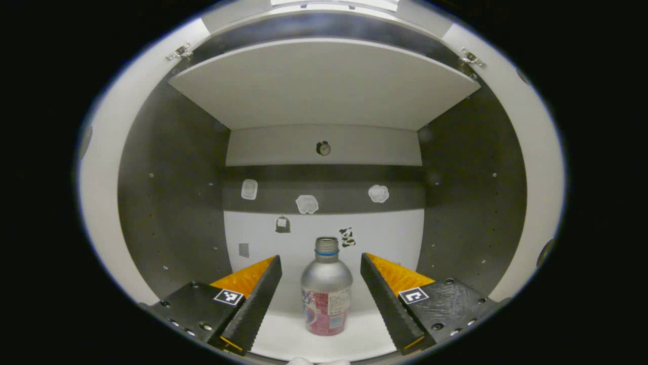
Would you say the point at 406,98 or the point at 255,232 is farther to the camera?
the point at 255,232

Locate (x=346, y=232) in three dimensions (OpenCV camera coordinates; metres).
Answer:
(0.048, 0.115, 0.325)

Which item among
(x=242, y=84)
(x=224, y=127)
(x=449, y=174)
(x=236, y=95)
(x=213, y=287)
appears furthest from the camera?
(x=224, y=127)

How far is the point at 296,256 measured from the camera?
316 mm

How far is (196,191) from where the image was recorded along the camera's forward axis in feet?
0.75

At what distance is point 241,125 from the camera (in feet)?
1.06

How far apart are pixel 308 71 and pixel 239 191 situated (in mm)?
296

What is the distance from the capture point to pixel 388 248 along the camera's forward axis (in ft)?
1.07

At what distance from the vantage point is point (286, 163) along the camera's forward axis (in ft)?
1.09

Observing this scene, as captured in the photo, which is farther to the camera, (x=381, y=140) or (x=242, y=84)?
(x=381, y=140)

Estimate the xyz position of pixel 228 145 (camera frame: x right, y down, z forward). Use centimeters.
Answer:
(-23.1, -10.7, 33.2)

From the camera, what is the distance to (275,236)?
1.045 feet

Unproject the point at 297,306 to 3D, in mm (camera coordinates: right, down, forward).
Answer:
(-68, 355, 299)

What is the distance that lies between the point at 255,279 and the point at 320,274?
0.07 m

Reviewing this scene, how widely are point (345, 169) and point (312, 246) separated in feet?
0.65

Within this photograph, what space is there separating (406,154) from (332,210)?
9.00 inches

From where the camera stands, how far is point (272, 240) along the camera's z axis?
0.32 metres

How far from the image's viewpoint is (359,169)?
33.7 cm

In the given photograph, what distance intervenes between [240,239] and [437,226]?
0.44m

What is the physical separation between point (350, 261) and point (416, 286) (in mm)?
269

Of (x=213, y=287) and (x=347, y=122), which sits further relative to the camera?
(x=347, y=122)

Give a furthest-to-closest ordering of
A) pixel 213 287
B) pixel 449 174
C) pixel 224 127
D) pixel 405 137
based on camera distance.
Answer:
pixel 405 137 > pixel 224 127 > pixel 449 174 > pixel 213 287

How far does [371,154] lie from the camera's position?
0.34m
